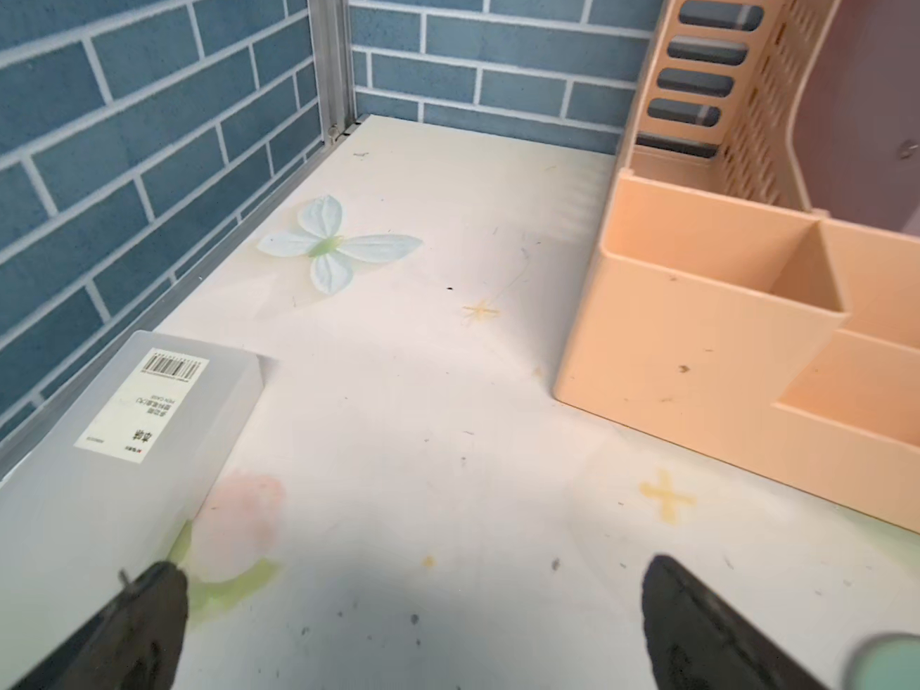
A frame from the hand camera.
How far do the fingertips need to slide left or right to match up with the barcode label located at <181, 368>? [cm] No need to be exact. Around 11 cm left.
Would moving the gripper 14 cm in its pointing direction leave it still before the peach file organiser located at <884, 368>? No
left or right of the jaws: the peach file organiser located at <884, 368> Looks like right.
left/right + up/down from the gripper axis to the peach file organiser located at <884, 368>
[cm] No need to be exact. Move the gripper 19 cm right and 2 cm down.
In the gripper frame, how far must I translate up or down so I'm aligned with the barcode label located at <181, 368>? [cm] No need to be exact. The up/down move of the end effector in its own frame that lines it up with the barcode label located at <181, 368> is 5 cm down.
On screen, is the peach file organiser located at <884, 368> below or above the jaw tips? In the picture, the peach file organiser located at <884, 368> is above the jaw tips.
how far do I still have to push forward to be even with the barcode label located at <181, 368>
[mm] 132 mm.
